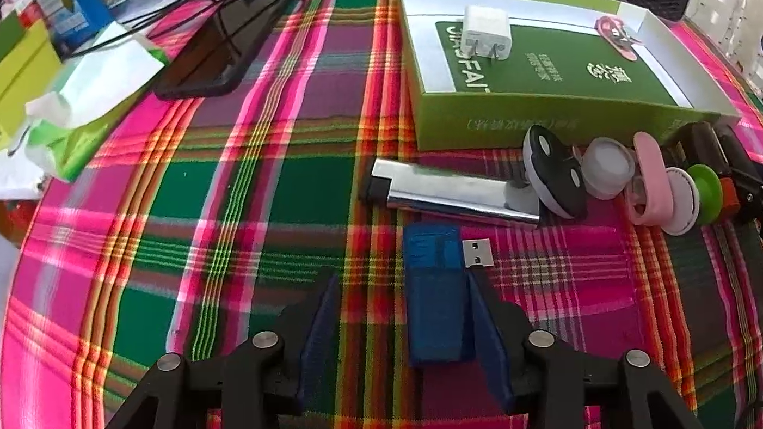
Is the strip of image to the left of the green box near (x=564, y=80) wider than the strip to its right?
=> yes
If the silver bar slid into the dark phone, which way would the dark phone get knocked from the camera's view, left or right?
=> left
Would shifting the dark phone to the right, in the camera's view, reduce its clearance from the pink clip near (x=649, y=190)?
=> yes
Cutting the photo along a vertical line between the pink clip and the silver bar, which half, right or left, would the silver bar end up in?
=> left
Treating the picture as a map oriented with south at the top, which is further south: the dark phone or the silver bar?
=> the dark phone
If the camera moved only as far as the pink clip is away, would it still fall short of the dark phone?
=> yes
